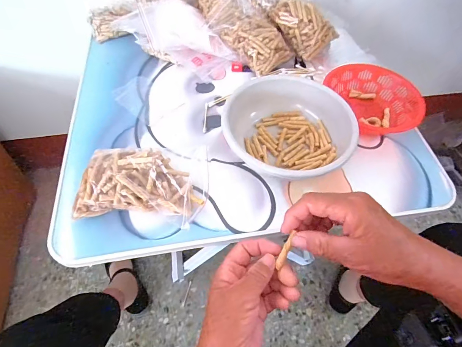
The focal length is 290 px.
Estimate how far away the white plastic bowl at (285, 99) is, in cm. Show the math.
Edge pixels: (221, 126), (358, 126)
Actual size ≈ 21.3 cm
Apparent size = 358 - 221 = 137 px
Distance from the camera = focal length × actual size / apparent size = 290 × 21.3 / 137 = 45.1 cm
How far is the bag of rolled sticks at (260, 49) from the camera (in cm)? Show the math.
Edge pixels: (237, 21), (281, 65)
Actual size ≈ 12.4 cm
Apparent size = √((281 - 237)² + (65 - 21)²) = 62 px
Distance from the camera = focal length × actual size / apparent size = 290 × 12.4 / 62 = 58.0 cm
